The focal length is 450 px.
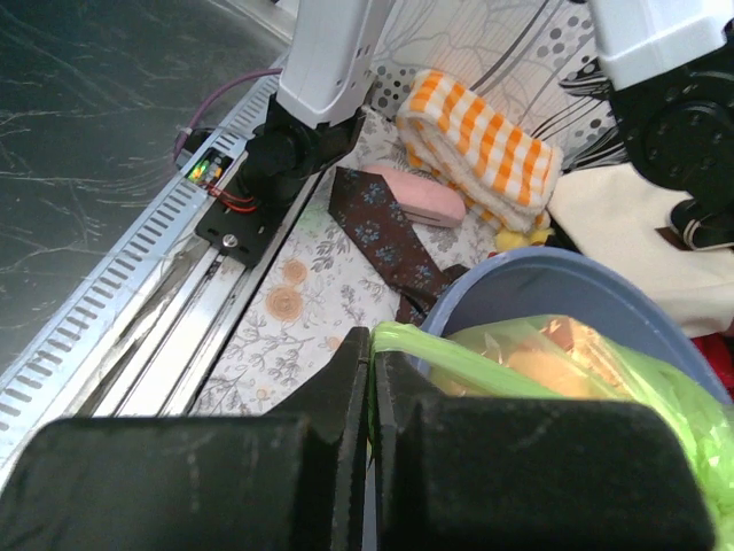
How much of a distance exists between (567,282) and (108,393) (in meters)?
0.356

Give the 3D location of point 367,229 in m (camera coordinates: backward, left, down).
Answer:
(-0.545, 0.001, -0.064)

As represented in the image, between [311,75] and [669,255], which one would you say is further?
[669,255]

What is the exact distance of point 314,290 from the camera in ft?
1.621

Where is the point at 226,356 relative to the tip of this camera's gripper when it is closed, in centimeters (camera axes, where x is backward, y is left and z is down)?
(-26.9, 13.4, 5.2)

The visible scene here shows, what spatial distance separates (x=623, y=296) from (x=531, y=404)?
0.283 meters

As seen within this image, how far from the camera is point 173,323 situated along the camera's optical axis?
406 mm

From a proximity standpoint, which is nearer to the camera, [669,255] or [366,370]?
[366,370]

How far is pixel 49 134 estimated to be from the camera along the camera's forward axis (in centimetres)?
42.1

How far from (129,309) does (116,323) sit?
1.6cm

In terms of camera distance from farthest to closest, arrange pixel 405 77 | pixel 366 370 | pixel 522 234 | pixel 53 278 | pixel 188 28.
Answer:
pixel 405 77, pixel 522 234, pixel 188 28, pixel 53 278, pixel 366 370

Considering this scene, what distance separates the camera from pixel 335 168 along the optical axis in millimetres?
549

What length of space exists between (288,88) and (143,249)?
0.203 m

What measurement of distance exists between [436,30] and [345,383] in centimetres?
67.9

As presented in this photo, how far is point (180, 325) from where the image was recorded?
409 mm

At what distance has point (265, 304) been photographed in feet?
1.504

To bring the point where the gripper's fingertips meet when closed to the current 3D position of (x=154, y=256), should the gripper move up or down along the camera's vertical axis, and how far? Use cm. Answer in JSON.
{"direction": "up", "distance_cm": 4.2}

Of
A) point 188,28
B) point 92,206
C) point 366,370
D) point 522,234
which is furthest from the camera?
point 522,234

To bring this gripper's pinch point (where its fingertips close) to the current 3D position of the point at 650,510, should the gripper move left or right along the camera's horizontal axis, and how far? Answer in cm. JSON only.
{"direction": "right", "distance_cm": 1.9}

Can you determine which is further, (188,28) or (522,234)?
(522,234)

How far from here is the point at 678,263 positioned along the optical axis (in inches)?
23.24

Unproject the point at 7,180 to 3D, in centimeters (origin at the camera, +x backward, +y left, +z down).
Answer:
(-38.7, 31.8, -8.9)

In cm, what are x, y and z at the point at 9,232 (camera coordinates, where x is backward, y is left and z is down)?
(-37.1, 30.3, -4.2)

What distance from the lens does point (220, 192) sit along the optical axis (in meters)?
0.471

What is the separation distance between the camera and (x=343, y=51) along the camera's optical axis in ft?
1.054

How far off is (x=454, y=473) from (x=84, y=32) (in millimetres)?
628

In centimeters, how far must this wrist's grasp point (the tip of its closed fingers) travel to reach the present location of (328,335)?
33.5
